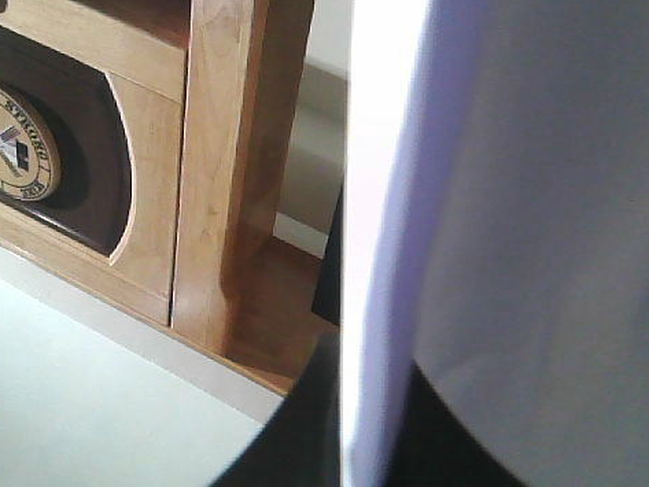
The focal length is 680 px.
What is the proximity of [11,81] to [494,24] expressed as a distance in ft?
1.902

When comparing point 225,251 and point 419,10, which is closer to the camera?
point 419,10

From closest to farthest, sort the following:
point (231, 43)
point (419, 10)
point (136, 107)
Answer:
point (419, 10), point (231, 43), point (136, 107)

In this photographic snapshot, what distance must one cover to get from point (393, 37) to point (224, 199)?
0.665m

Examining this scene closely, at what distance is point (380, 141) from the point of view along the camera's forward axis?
0.074m

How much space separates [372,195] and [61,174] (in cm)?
81.5

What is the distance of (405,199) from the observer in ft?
0.252

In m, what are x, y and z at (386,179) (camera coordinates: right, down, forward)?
(0.007, -0.007, 0.074)

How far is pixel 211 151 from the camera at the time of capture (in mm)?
681

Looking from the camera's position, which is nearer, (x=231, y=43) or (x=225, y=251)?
(x=231, y=43)

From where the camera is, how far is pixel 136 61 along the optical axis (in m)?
0.650

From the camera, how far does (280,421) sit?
8.7cm

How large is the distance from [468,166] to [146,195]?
1.491ft

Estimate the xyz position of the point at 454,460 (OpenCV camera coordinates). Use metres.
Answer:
(0.015, 0.025, 0.078)

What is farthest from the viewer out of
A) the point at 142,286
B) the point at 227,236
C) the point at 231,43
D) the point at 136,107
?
the point at 142,286

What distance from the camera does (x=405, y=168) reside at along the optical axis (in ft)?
0.245

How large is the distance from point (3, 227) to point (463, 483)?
1.031 m

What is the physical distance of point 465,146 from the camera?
0.426 metres

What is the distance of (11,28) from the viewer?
695mm

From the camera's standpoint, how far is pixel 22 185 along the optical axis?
0.865 metres

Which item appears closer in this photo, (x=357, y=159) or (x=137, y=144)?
(x=357, y=159)

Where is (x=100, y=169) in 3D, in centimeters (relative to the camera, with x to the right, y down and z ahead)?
(-25.5, -8.5, 78.5)
